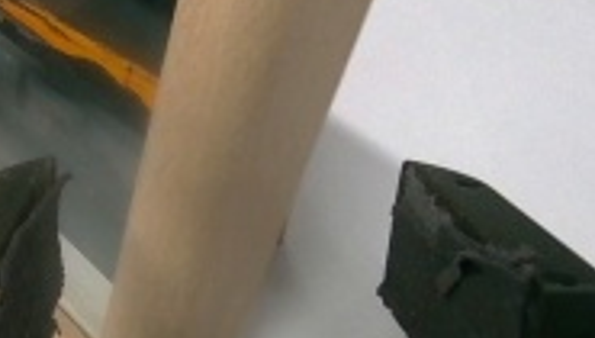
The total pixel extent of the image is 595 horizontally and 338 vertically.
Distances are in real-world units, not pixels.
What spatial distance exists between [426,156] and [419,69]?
39 millimetres

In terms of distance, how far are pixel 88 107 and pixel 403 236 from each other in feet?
0.24

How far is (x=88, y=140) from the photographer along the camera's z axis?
145mm

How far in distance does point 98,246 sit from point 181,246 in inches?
1.36

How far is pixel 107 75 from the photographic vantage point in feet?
0.45

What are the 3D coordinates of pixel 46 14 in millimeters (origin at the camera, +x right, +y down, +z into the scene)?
(-54, -34, 145)

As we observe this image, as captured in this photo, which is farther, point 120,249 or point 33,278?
point 120,249

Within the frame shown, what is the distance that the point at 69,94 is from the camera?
0.15 metres

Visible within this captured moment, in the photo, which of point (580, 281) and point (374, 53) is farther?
point (374, 53)

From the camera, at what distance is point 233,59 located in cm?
10.4

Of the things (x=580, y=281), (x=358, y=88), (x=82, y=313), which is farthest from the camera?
(x=358, y=88)

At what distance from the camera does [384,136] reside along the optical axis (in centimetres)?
22.7

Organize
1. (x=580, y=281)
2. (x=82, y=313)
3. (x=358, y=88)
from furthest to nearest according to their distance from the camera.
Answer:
(x=358, y=88) → (x=82, y=313) → (x=580, y=281)

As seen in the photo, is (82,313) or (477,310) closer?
(477,310)

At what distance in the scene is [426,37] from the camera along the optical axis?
25.9cm

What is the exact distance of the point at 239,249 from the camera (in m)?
0.13

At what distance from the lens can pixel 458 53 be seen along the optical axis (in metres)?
0.25

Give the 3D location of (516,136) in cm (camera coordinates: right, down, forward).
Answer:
(6.5, -1.0, 23.0)

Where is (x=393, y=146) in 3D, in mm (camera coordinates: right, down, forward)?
(28, -7, 224)

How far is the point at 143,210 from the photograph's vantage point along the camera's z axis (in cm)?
12.3

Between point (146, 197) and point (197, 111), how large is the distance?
0.85 inches

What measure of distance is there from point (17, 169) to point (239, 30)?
0.124ft

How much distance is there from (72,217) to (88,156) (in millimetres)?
17
